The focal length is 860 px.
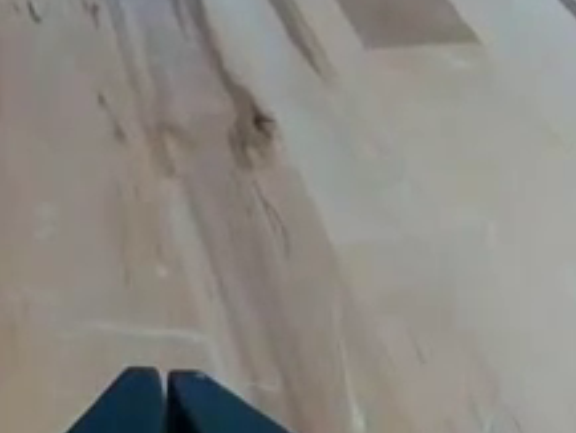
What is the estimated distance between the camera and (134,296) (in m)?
0.226

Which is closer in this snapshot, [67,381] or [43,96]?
[67,381]

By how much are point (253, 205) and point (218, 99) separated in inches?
1.98

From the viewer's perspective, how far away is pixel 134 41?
12.10 inches

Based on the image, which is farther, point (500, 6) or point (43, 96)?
point (500, 6)

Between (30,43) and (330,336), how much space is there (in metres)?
0.152

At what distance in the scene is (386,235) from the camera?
0.261 metres

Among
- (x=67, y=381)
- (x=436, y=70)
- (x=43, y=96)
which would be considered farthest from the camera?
(x=436, y=70)

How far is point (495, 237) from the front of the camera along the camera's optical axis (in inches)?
10.55

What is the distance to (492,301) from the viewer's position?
250mm

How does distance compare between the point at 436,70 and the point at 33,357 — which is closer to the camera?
the point at 33,357

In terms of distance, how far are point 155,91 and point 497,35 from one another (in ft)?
0.438

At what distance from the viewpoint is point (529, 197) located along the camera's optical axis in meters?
0.283

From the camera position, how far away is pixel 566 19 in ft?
1.181

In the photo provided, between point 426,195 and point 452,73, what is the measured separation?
67 mm

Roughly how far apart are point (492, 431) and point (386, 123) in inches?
4.48

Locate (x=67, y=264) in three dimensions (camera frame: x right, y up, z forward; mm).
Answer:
(-60, -13, 229)

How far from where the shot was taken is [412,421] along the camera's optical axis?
0.217 m

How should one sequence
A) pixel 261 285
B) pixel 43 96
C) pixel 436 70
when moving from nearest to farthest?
pixel 261 285 < pixel 43 96 < pixel 436 70

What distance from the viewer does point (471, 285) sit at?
252mm

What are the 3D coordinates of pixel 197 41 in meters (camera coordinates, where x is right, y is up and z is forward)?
(-0.033, 0.063, 0.313)

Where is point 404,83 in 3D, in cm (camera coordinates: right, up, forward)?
(3.8, 4.5, 31.5)
